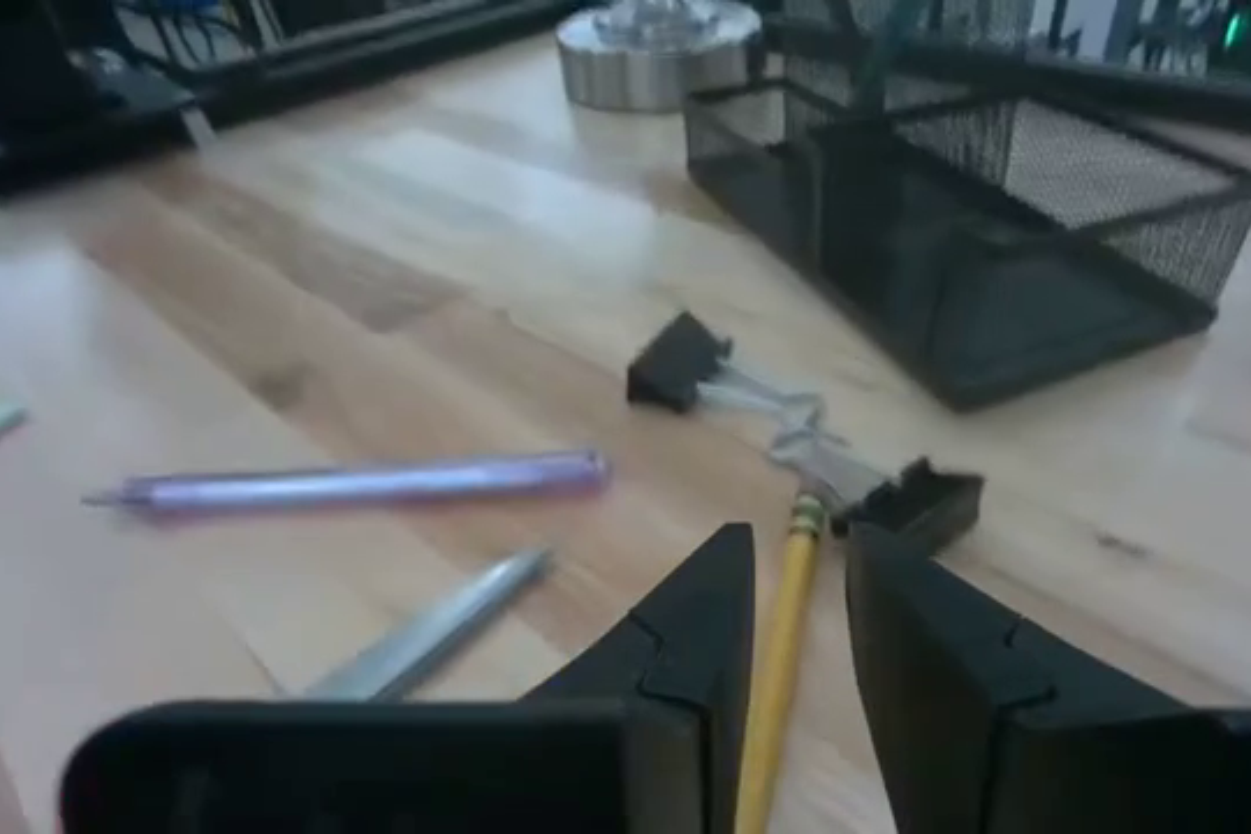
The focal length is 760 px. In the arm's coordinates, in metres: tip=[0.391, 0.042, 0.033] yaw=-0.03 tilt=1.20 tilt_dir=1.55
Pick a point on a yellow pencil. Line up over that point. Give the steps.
Yellow pencil: pixel (770, 696)
Spot straight below the gripper: (794, 736)
Offset right in the image ~ -0.004 m
Offset up in the image ~ 0.008 m
Image right, in the arm's axes = (cos(yaw), sin(yaw)) = (cos(-0.03), sin(-0.03)) = (1.000, -0.030)
Image up, in the arm's axes = (-sin(yaw), cos(yaw)) = (0.030, 1.000)
Move = offset right * image right + offset up * image up = -0.004 * (1.000, -0.030) + 0.008 * (0.030, 1.000) = (-0.004, 0.008) m
Goal = tip + move = (0.391, 0.042) + (-0.004, 0.008) = (0.387, 0.050) m
Distance to move = sqrt((-0.004)**2 + 0.008**2) = 0.009 m
Lined up before the move (within 0.02 m)? 0.009 < 0.02, so yes
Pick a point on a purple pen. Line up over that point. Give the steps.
Purple pen: pixel (554, 471)
Spot straight below the gripper: (794, 736)
Offset right in the image ~ -0.059 m
Offset up in the image ~ 0.071 m
Image right, in the arm's axes = (cos(yaw), sin(yaw)) = (cos(-0.03), sin(-0.03)) = (1.000, -0.030)
Image up, in the arm's axes = (-sin(yaw), cos(yaw)) = (0.030, 1.000)
Move = offset right * image right + offset up * image up = -0.059 * (1.000, -0.030) + 0.071 * (0.030, 1.000) = (-0.057, 0.073) m
Goal = tip + move = (0.391, 0.042) + (-0.057, 0.073) = (0.334, 0.115) m
Distance to move = sqrt((-0.057)**2 + 0.073**2) = 0.093 m
Lined up before the move (within 0.02 m)? 0.093 >= 0.02, so no
